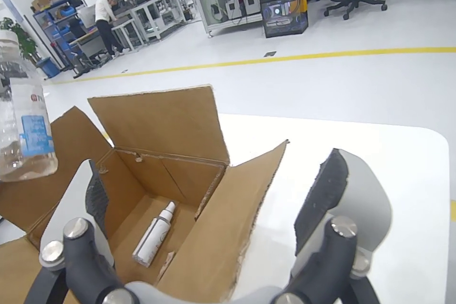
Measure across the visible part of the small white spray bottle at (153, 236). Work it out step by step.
Real size ≈ 13.9 cm
Opposite edges: (139, 263), (173, 202)
Size in the image = √((173 − 139)² + (263 − 202)²) = 70 px
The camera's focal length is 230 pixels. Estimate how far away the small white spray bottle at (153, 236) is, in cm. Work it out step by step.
Depth = focal length × real size / size in the image = 230 × 13.9 / 70 = 45.7 cm
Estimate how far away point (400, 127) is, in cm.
47.0
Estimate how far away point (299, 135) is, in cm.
56.5
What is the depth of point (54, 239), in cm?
8.3
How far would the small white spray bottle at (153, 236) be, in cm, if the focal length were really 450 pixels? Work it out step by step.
Depth = focal length × real size / size in the image = 450 × 13.9 / 70 = 89.4 cm
